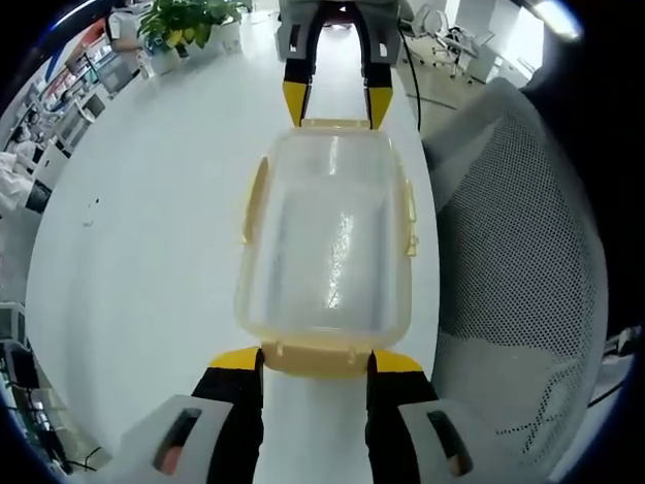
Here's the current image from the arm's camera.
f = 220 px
**Please tell me the depth of the spot at pixel [134, 187] as seen from the camera.**
26.4 cm.

**Who is nearer to the camera, the spot at pixel [226, 161] or the spot at pixel [426, 245]?**
The spot at pixel [426, 245].

**Which one is more in the foreground, the spot at pixel [293, 255] or the spot at pixel [449, 203]?**
The spot at pixel [293, 255].

**Depth reading at the spot at pixel [451, 94]?**
173.6 cm.

